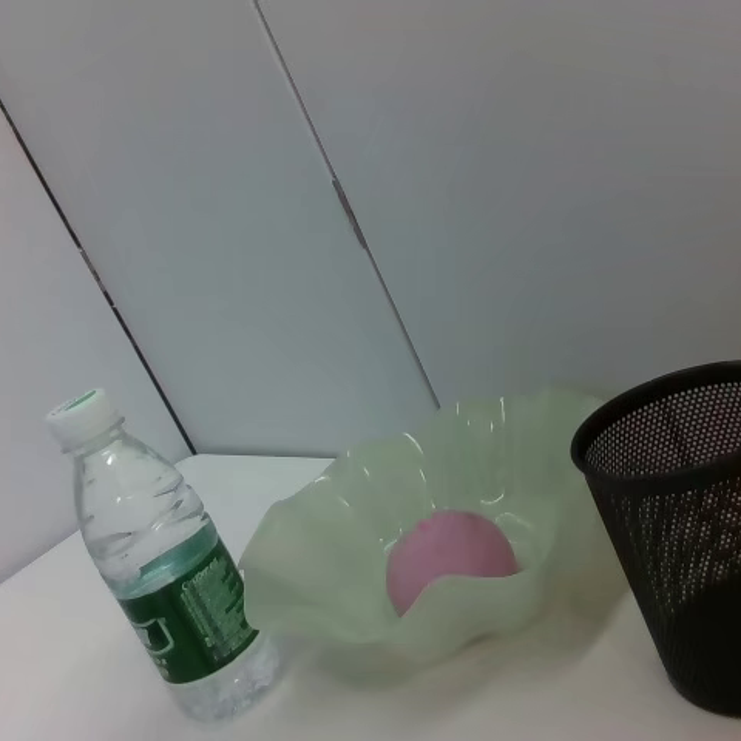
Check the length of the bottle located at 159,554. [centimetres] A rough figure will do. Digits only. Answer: 18
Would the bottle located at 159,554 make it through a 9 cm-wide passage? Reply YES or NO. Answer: YES.
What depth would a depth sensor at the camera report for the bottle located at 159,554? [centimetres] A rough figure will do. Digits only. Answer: 45
